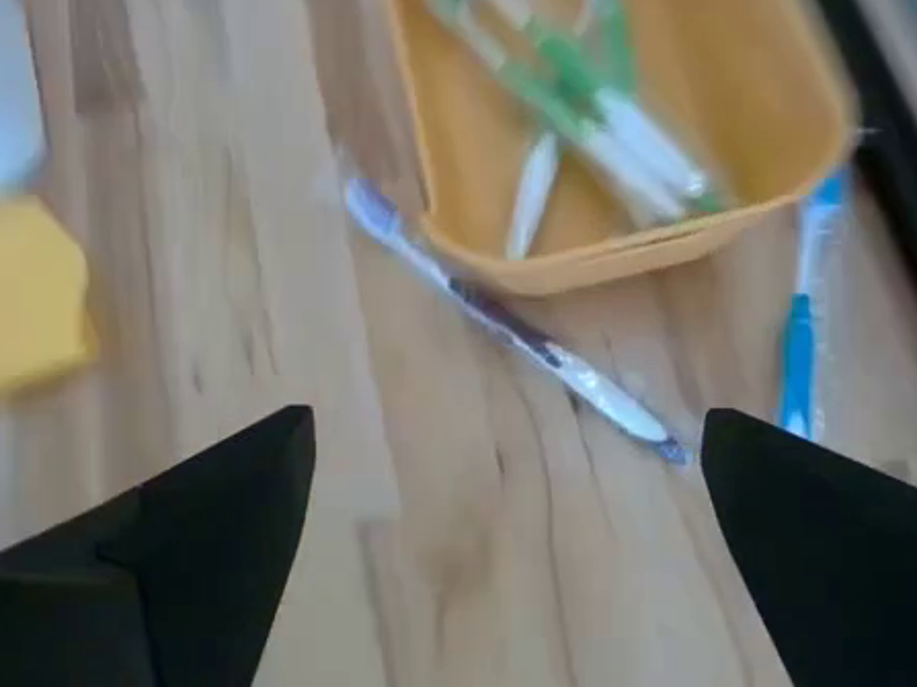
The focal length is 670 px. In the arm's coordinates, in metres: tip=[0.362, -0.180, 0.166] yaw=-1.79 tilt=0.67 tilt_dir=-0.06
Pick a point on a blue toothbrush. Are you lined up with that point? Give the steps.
Blue toothbrush: at (801, 306)
Where the gripper would land if lowered vertically: (523, 491)
Gap right in the image ≈ 0.114 m
Gap up in the image ≈ 0.072 m
Image right, in the arm's axes = (cos(yaw), sin(yaw)) = (cos(-1.79), sin(-1.79)) = (-0.217, -0.976)
Image up, in the arm's axes = (-sin(yaw), cos(yaw)) = (0.976, -0.217)
Move = gap right × image right + gap up × image up = 0.114 × (-0.217, -0.976) + 0.072 × (0.976, -0.217) = (0.046, -0.127) m
New position = tip + move = (0.362, -0.180) + (0.046, -0.127) = (0.408, -0.307) m
Length of the move = √(0.046² + (-0.127)²) = 0.135 m
Lined up (within 0.02 m)? 0.135 ≥ 0.02, so no
